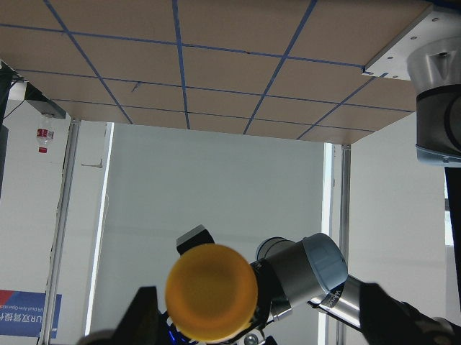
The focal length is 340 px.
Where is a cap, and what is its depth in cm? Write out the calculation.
Location: (212, 287)
Edges: (166, 286), (256, 299)
Apparent span = √((256 − 166)² + (299 − 286)²) = 91 px
Physical span ≈ 3.9 cm
Distance from the camera = focal length × physical span / apparent span = 340 × 3.9 / 91 = 14.6 cm
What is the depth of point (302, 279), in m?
0.432
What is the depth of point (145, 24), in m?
0.669
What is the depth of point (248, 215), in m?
2.558
